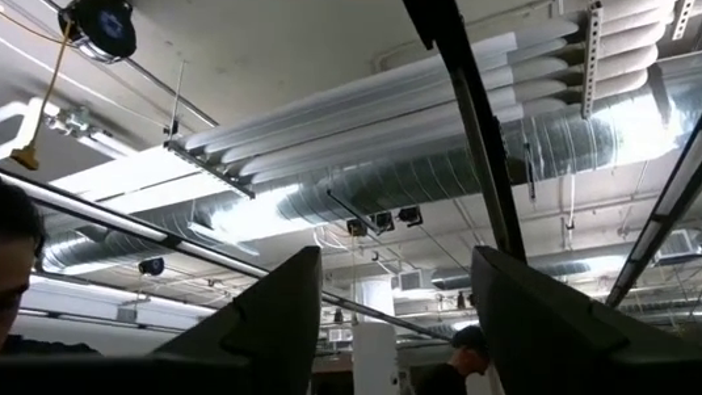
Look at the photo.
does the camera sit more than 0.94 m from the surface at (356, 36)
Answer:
yes
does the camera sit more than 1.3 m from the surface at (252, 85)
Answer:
yes
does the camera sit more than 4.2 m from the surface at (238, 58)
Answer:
no
